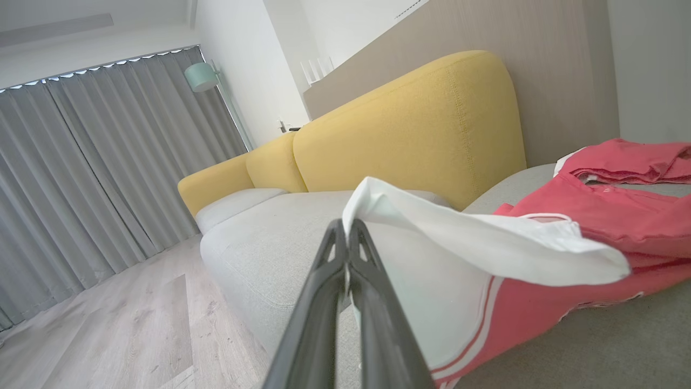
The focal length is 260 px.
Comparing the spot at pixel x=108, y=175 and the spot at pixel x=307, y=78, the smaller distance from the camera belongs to the spot at pixel x=307, y=78.
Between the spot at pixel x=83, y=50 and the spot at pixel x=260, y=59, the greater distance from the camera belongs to the spot at pixel x=83, y=50.
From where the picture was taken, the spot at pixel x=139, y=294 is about one hundred eighty-six centimetres away.
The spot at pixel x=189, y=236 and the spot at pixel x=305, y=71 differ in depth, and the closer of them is the spot at pixel x=305, y=71.
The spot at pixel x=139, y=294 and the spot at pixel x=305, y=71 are one hundred ninety-eight centimetres apart.
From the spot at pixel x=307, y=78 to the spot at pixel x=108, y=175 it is two hundred forty-seven centimetres.
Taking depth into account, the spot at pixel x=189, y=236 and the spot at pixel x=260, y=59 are two hundred twenty-one centimetres apart.
